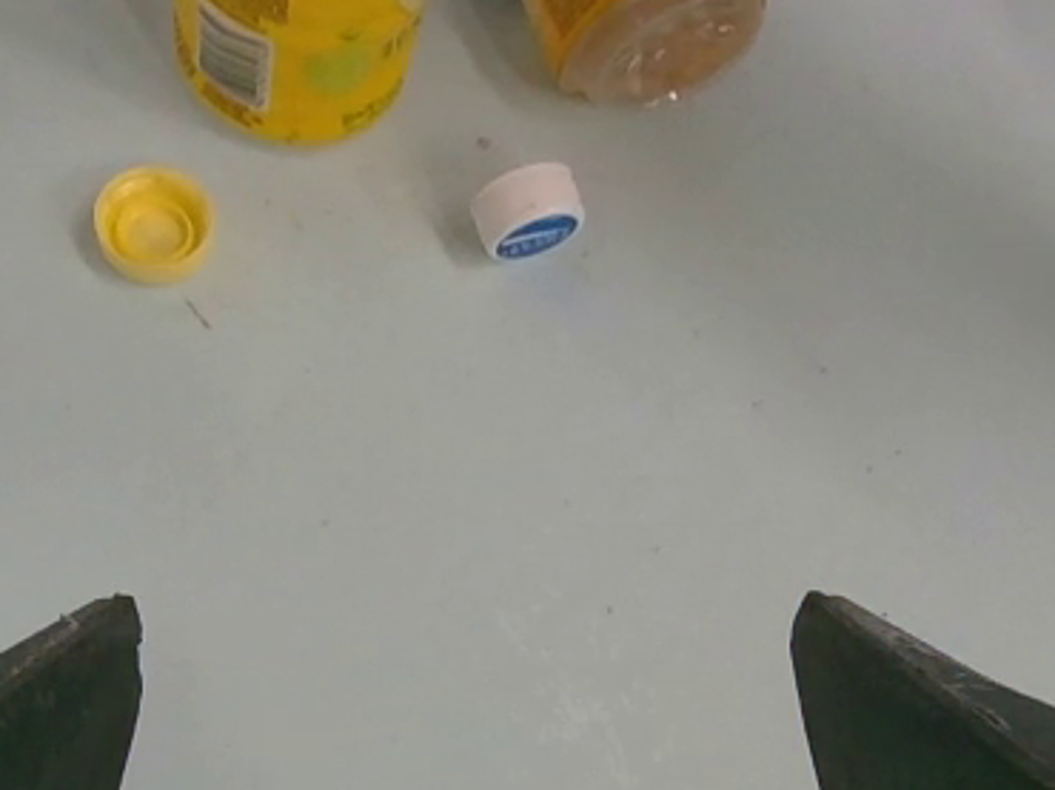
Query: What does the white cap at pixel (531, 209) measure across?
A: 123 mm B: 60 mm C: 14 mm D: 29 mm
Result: D: 29 mm
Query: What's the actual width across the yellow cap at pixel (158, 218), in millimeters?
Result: 31 mm
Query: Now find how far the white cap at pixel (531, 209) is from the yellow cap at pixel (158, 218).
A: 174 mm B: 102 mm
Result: B: 102 mm
